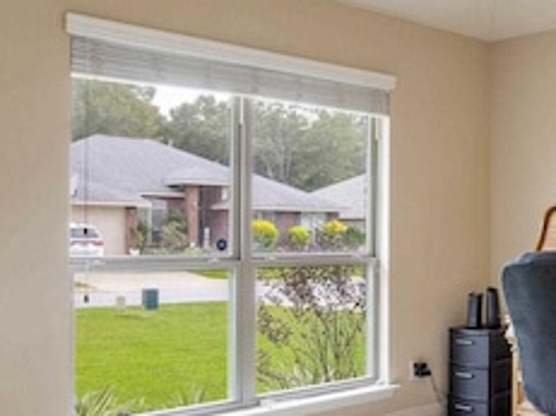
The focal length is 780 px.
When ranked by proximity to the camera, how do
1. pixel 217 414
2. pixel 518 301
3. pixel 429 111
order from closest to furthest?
pixel 518 301 < pixel 217 414 < pixel 429 111

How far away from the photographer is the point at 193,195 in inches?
156

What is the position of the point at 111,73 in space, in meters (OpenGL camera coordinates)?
(-0.68, 0.57, -3.71)

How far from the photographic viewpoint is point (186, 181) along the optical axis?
3.95 meters

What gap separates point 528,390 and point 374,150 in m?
1.88

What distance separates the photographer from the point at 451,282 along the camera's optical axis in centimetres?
475

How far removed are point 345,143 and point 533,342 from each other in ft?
5.98

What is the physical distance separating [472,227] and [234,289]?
5.50ft

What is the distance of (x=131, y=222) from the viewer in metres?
3.79

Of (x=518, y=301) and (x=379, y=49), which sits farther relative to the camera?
(x=379, y=49)

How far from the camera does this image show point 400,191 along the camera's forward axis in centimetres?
456

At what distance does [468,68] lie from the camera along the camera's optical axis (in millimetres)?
4906

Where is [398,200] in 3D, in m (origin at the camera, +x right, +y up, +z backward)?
(0.70, 0.04, -4.55)

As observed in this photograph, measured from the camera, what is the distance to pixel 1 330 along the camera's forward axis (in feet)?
11.2

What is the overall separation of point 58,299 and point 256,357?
102 centimetres

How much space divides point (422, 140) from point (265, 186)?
41.7 inches

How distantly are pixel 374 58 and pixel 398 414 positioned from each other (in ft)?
6.73

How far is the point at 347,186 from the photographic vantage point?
4.53 meters

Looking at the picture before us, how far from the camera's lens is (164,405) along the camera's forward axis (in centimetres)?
389

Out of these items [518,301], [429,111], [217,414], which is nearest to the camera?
[518,301]

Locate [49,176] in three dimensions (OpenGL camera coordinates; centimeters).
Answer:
(-89, 12, -355)

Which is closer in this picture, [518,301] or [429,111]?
[518,301]
